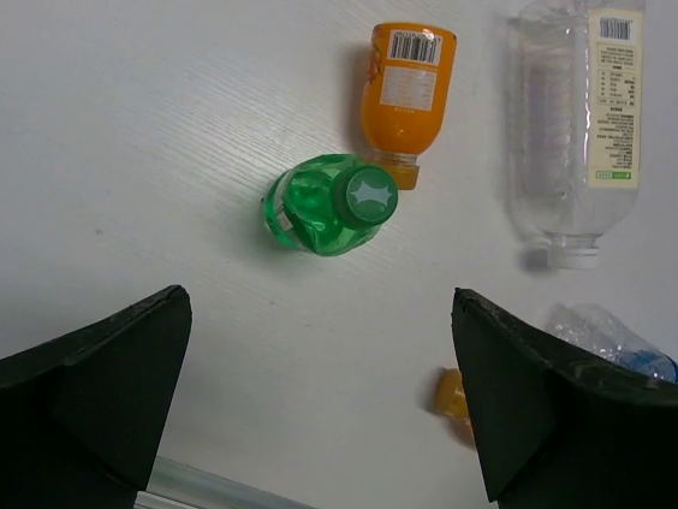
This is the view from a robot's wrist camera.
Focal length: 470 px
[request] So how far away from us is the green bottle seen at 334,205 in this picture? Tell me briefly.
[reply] Roughly 0.231 m.
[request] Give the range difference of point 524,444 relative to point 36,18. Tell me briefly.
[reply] -0.222 m, approximately.
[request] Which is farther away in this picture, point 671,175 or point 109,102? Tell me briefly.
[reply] It would be point 671,175.
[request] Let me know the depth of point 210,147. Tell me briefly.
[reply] It's 0.351 m away.
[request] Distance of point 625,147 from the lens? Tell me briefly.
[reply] Looks like 0.369 m.
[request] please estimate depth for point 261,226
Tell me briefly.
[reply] The camera is 0.366 m from point 261,226.
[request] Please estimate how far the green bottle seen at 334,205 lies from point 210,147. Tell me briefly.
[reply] Around 0.163 m, point to point.
